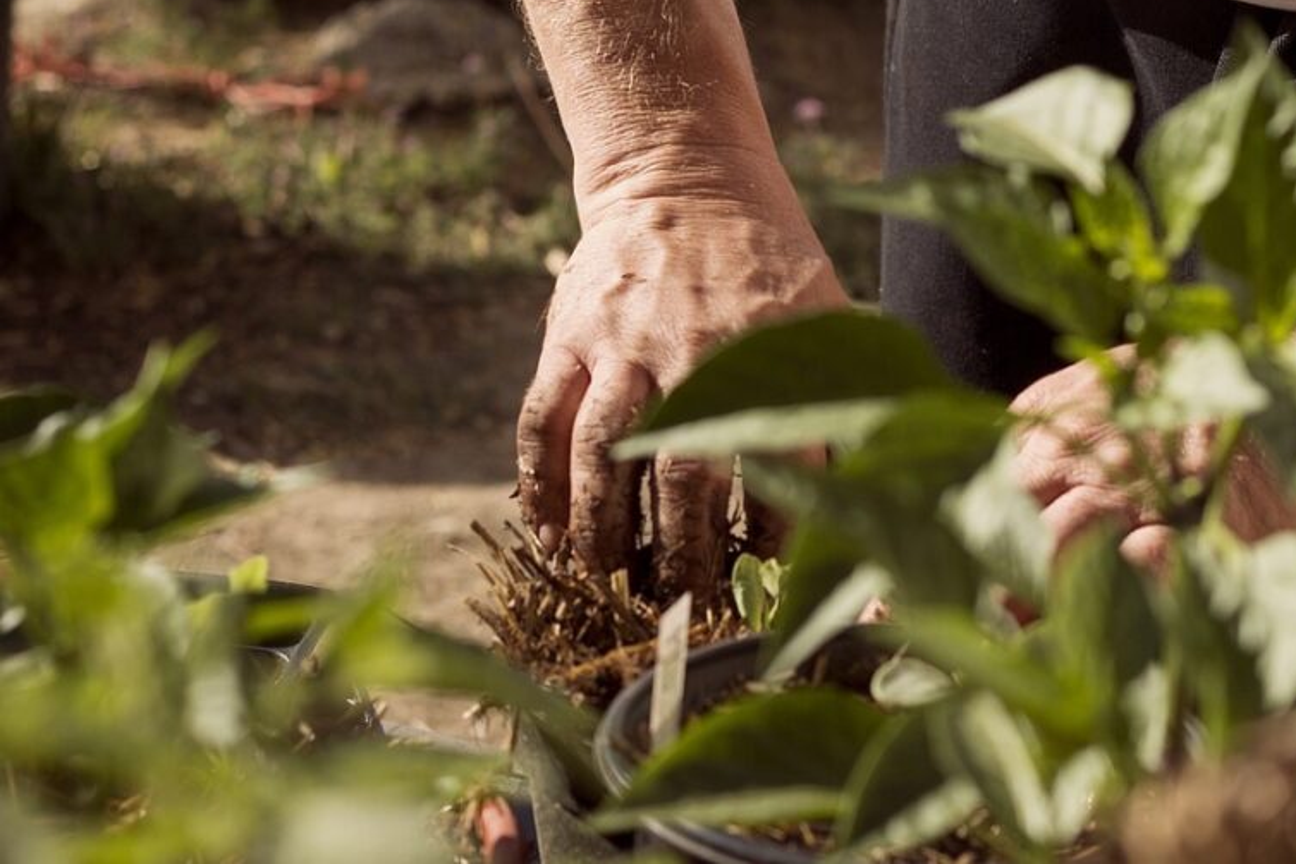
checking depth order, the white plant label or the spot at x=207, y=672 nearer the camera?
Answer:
spot at x=207, y=672
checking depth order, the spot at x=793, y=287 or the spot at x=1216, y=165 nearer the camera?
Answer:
spot at x=1216, y=165
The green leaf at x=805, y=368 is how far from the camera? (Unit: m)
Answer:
1.021
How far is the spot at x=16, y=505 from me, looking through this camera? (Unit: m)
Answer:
0.957
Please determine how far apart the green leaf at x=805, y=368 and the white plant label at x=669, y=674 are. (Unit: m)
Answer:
0.170
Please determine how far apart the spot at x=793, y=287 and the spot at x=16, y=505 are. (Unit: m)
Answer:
0.662
